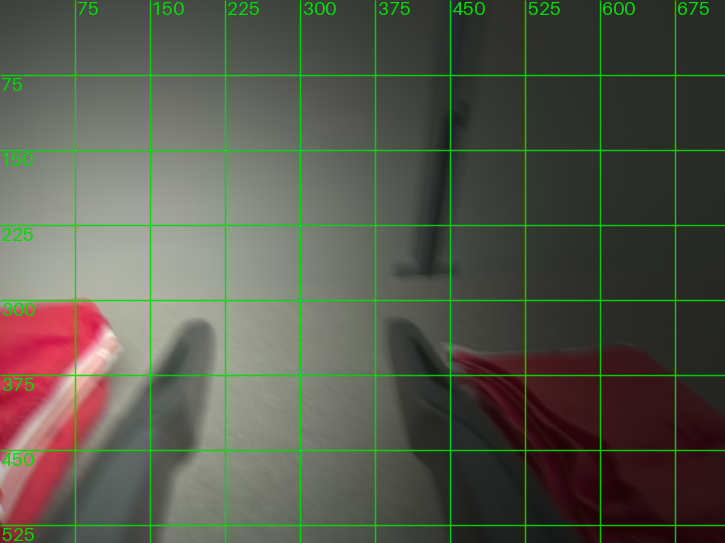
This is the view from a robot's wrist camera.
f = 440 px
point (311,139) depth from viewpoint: 27.8 inches
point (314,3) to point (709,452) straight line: 25.8 inches
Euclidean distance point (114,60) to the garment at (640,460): 28.8 inches
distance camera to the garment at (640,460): 7.9 inches
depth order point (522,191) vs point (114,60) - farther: Point (522,191)
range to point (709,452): 9.0 inches
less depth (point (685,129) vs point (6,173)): Point (6,173)
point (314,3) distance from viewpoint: 24.6 inches
